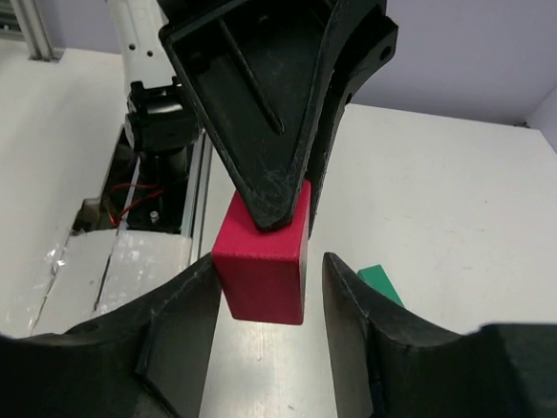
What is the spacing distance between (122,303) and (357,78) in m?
0.367

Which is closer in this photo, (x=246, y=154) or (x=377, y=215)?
(x=246, y=154)

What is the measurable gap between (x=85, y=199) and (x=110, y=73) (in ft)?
0.967

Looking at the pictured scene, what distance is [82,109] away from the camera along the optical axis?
0.614 metres

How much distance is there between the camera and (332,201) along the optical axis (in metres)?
0.573

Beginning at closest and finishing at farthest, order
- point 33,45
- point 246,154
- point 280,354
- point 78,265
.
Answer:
point 246,154, point 280,354, point 78,265, point 33,45

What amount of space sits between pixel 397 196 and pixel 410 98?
31.7cm

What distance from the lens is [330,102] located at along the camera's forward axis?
0.170 metres

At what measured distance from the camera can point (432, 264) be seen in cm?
52.7

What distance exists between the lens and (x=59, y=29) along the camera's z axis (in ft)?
2.234

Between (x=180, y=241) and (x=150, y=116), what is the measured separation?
15.9 cm

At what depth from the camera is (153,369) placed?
0.074 meters

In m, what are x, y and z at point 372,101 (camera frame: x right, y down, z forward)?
(0.205, -0.234, 0.817)

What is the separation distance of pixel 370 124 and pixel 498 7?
0.305 m

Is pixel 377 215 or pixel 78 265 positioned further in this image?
pixel 377 215

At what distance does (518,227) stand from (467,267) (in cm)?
14.8

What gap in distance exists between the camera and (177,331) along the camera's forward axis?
0.091 m

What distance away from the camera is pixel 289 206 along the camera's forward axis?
0.136 metres

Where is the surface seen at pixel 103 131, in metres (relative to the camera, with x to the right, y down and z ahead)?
(-0.274, -0.121, 0.591)

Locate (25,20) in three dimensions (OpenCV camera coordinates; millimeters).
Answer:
(-421, -313, 628)

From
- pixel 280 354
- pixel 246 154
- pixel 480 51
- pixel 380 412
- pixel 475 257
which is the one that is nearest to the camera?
pixel 380 412

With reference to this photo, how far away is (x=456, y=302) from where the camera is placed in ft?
1.614

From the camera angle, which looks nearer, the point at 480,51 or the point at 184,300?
the point at 184,300
